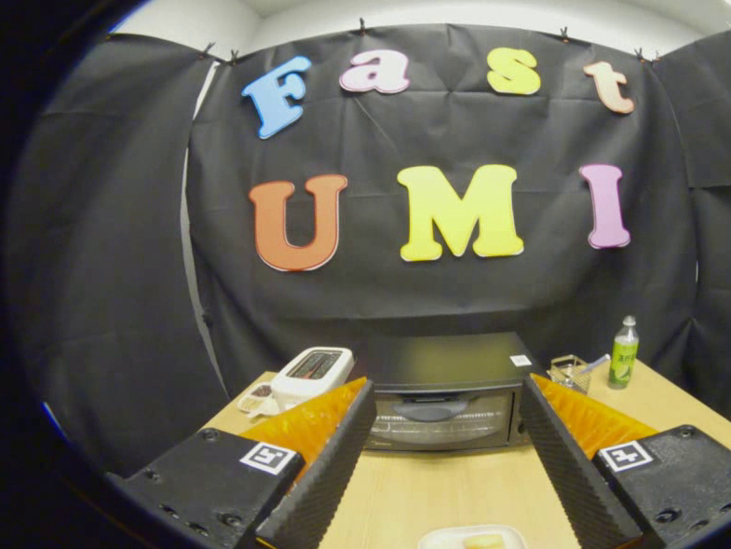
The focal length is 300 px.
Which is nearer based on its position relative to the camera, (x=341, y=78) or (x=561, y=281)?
(x=561, y=281)

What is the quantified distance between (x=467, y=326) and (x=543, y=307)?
0.227 m

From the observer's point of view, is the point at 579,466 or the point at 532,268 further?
the point at 532,268

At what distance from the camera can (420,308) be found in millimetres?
806

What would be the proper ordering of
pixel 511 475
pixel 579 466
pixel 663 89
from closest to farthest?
pixel 579 466, pixel 511 475, pixel 663 89

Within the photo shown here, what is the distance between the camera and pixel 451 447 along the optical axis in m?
0.425

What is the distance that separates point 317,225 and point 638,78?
1.433 metres

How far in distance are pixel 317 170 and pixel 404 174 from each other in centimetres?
26.9

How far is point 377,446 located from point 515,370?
284mm

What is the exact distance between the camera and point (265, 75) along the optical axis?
91.2 cm

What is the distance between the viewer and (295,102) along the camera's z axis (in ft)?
2.955

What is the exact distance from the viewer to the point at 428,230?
2.694 feet

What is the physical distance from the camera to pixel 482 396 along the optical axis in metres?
0.381

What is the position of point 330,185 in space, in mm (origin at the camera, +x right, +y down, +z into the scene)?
(-116, -295, 870)

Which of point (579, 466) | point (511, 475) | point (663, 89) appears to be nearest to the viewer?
point (579, 466)

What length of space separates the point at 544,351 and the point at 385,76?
3.790 ft

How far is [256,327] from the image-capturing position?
2.991ft

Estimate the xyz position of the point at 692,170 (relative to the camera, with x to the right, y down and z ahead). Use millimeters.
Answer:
(1114, -454, 537)

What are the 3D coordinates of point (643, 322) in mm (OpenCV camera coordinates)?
(882, 189, 676)

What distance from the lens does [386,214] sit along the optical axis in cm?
84.3

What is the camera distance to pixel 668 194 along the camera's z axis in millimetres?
622

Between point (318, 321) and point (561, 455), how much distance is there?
2.685 feet
